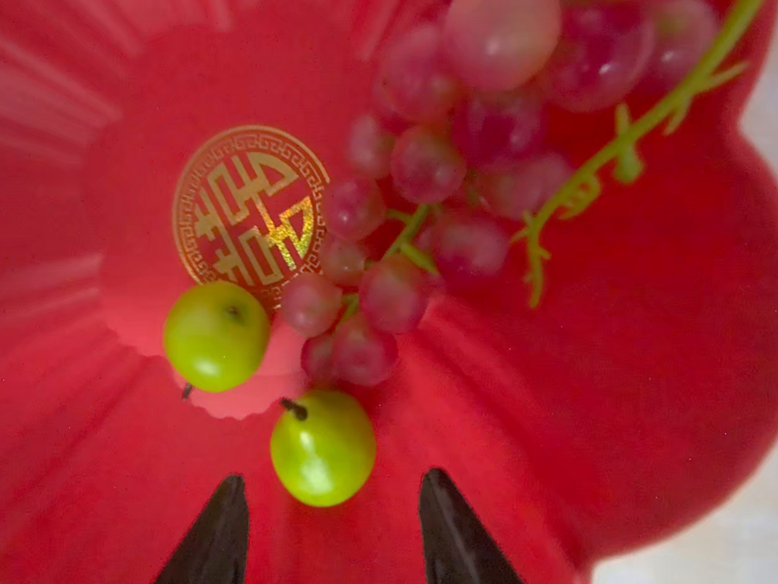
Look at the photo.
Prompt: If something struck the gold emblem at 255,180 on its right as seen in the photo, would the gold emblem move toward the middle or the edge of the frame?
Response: the edge

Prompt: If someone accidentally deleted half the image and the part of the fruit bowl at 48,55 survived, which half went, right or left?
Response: right

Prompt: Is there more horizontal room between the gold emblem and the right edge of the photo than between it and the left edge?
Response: yes

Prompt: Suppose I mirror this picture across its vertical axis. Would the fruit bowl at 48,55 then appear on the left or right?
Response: right

